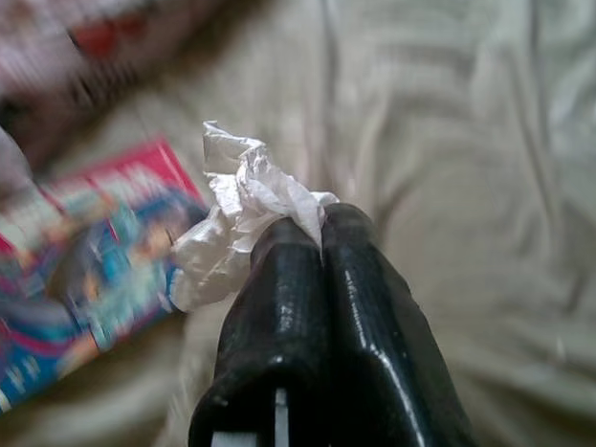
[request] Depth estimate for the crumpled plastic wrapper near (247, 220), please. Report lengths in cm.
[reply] 10.7 centimetres
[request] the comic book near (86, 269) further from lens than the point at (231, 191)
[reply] yes
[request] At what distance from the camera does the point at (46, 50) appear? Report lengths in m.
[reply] 0.338 metres
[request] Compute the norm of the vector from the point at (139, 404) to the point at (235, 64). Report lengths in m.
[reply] 0.327 metres
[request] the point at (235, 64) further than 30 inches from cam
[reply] no
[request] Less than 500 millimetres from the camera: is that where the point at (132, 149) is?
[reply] yes
